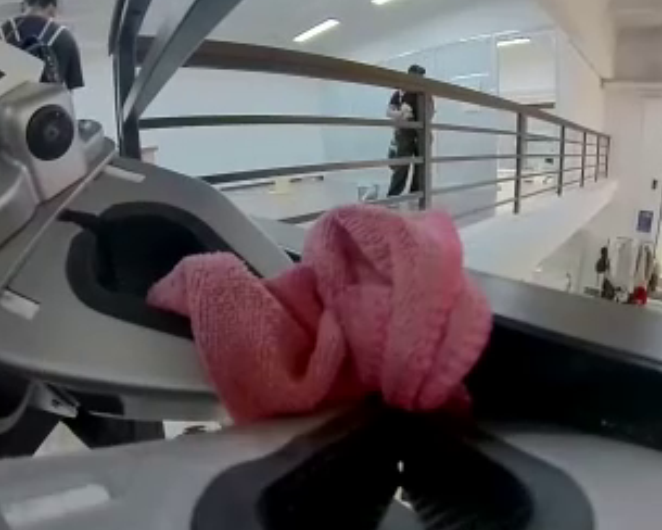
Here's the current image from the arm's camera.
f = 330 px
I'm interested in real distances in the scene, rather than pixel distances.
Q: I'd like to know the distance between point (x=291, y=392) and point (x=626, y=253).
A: 725 cm
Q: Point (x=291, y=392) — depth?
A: 8 cm
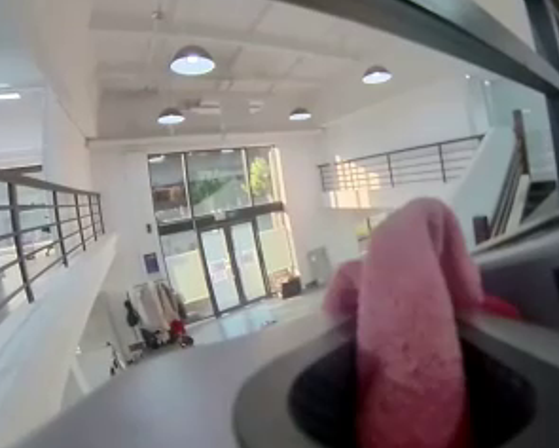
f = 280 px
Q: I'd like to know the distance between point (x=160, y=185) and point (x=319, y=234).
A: 429 cm
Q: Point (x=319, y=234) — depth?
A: 831 cm
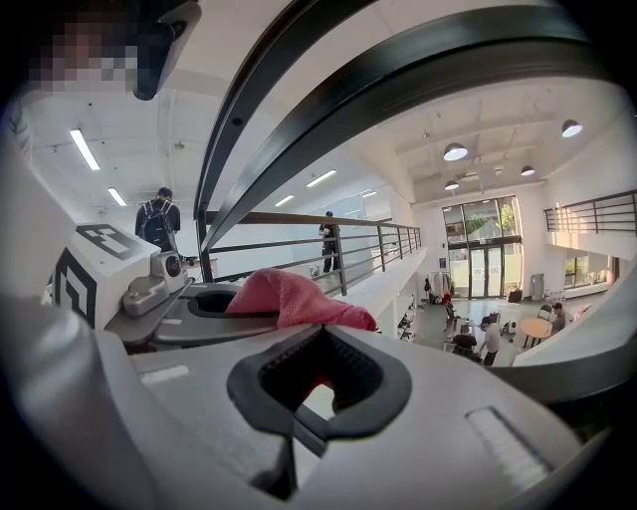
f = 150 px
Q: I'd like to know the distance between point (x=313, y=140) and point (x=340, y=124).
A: 2 cm
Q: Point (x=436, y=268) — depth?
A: 559 cm
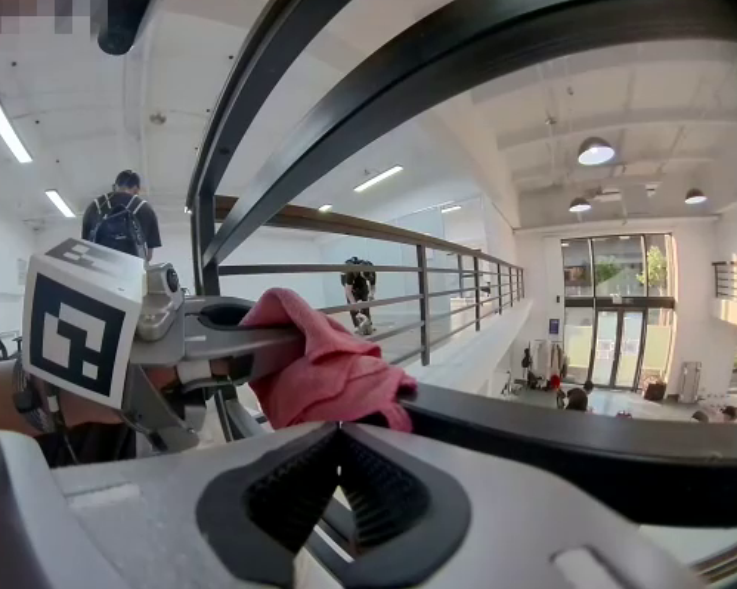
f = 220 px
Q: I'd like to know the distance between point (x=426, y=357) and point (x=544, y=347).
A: 596 cm
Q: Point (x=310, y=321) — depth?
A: 16 cm
